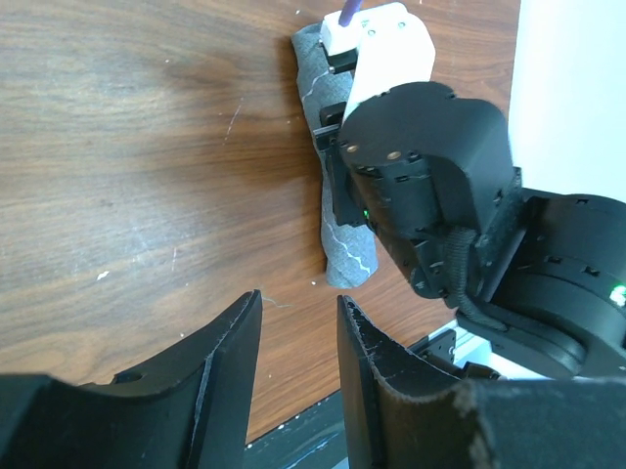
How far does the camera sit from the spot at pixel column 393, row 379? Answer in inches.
About 2.8 in
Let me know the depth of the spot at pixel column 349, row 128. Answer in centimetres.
About 17.9 cm
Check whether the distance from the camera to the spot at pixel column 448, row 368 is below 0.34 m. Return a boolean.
False
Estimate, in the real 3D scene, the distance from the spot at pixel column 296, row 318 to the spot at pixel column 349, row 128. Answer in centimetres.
About 28.3 cm
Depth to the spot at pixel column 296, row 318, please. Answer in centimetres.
About 42.2 cm
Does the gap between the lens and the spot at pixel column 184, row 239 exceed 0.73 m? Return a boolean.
False
